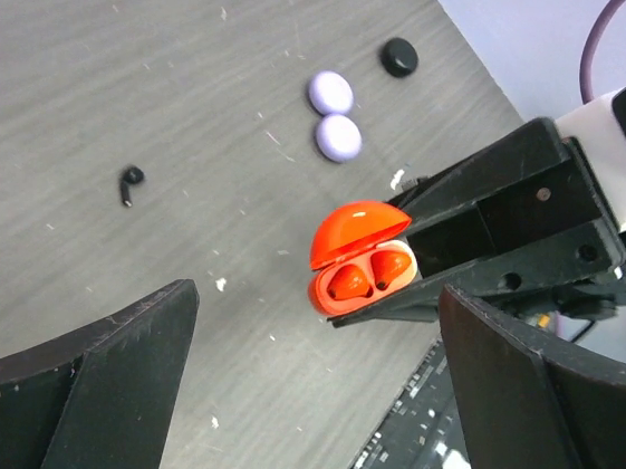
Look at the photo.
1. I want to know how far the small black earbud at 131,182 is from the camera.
about 0.346 meters
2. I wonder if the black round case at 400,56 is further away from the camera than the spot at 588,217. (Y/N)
Y
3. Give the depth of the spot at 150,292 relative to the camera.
about 0.335 meters
